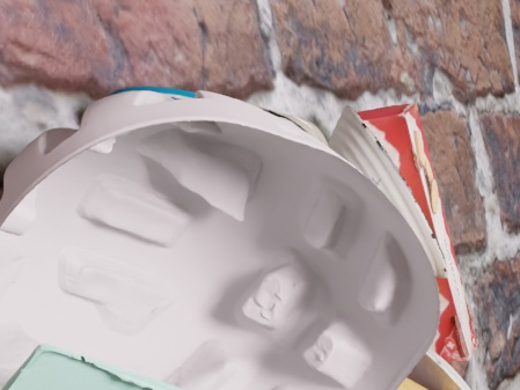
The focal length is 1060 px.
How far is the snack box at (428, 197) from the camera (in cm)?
107.8
